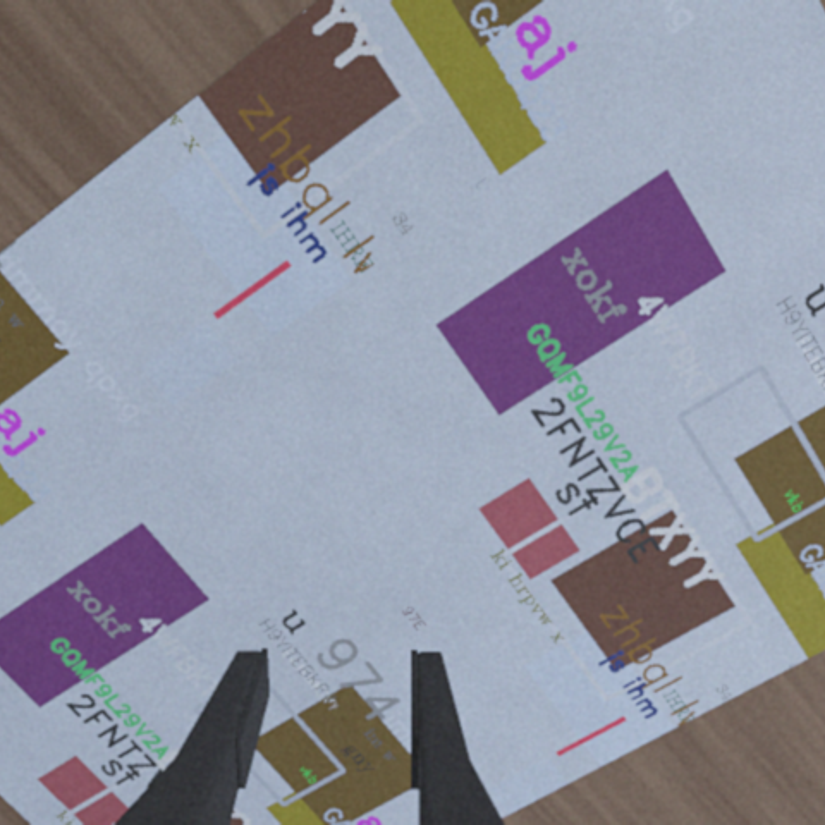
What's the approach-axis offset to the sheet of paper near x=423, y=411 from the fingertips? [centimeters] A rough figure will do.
9 centimeters.
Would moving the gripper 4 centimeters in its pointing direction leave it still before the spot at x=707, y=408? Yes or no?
Yes.
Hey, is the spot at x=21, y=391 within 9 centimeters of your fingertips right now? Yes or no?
No.
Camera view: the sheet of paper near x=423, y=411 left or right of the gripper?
Right.
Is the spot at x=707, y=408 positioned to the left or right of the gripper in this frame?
Right.
